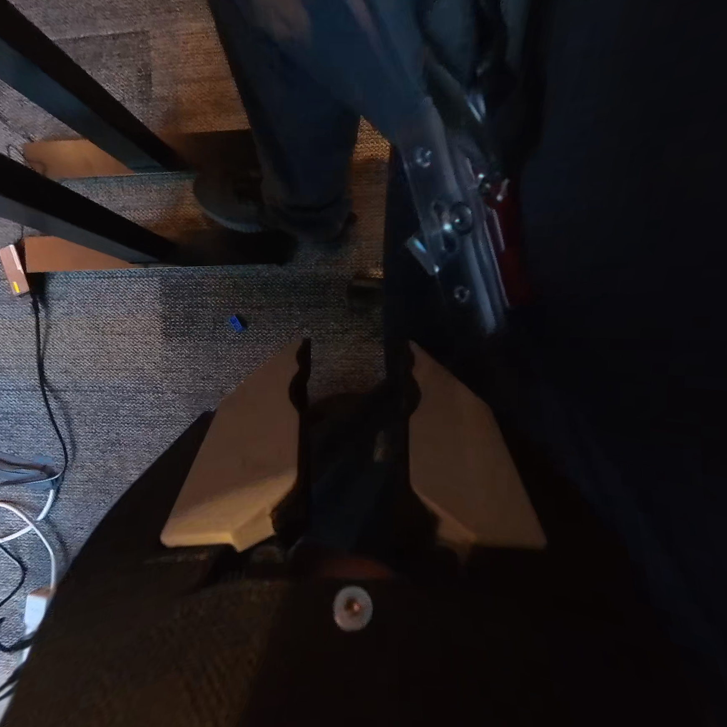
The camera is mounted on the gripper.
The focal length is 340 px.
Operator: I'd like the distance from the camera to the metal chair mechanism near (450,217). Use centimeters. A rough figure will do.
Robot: Close to 16 centimeters.
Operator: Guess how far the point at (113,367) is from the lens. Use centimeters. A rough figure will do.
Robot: That's 74 centimeters.
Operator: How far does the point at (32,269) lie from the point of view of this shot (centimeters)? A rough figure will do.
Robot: About 71 centimeters from the camera.
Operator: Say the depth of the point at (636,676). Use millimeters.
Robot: It's about 45 millimeters away.
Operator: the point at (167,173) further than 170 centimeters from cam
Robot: No
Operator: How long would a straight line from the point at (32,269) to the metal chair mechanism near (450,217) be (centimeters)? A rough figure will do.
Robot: I get 94 centimeters.
